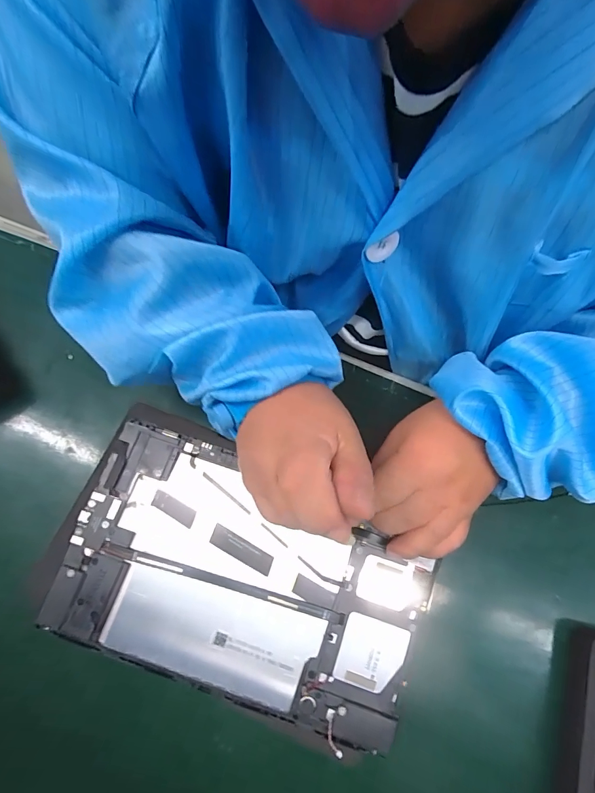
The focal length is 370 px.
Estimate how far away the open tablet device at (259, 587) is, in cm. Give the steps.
Edge pixels: (58, 529), (405, 682)
Physical size ~ 25.5 cm
Size in the image = sqrt((405 - 58)**2 + (682 - 529)**2) = 379 px
Depth = focal length * physical size / size in the image = 370 * 25.5 / 379 = 24.9 cm
